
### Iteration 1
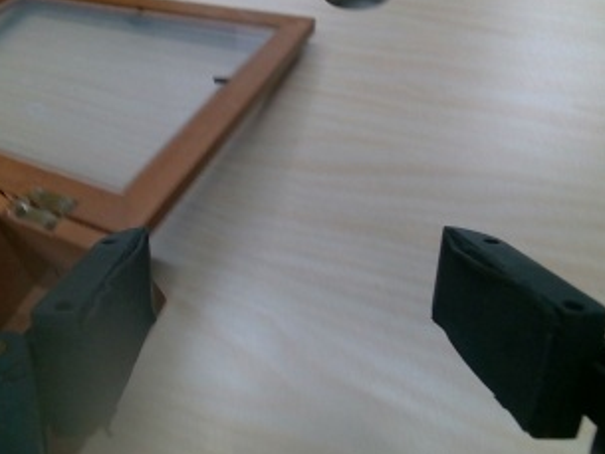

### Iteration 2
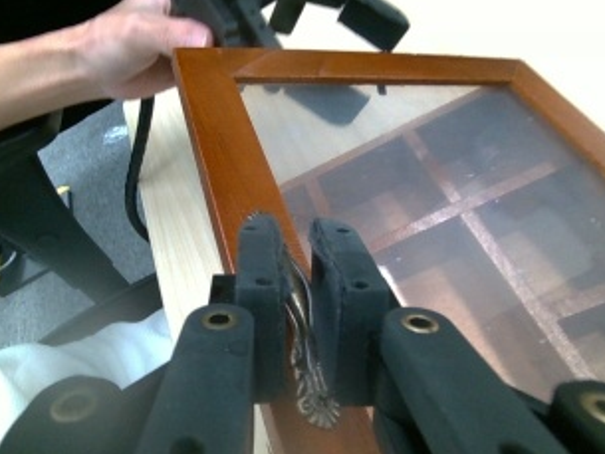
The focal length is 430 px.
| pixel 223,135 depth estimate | 17.7 centimetres. |
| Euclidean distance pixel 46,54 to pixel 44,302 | 132.3 centimetres. |
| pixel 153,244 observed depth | 35.6 centimetres. |
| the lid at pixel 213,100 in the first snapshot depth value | 21.1 centimetres. |
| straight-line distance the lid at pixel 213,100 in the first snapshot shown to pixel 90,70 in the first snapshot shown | 13.2 centimetres. |
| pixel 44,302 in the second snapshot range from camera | 134.9 centimetres. |
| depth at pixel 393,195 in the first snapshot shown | 21.7 centimetres. |
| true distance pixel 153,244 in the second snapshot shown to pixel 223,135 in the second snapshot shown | 20.9 centimetres. |
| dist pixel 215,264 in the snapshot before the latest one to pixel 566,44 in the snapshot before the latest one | 24.3 centimetres. |
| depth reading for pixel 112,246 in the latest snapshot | 136.9 centimetres. |
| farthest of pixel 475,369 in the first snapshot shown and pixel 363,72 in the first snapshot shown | Pixel 363,72 in the first snapshot shown. |
